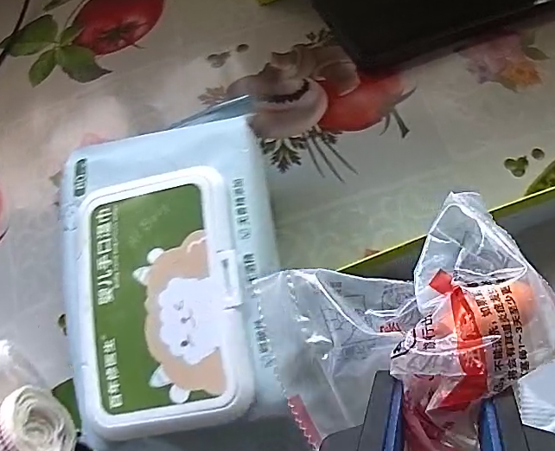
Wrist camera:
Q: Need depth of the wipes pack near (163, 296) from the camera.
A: 7.4 inches
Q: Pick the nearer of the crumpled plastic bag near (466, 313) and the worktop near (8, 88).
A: the crumpled plastic bag
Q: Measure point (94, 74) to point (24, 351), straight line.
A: 6.6 inches
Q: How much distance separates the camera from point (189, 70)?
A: 12.2 inches
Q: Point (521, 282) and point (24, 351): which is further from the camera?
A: point (24, 351)
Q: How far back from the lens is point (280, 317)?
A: 5.0 inches
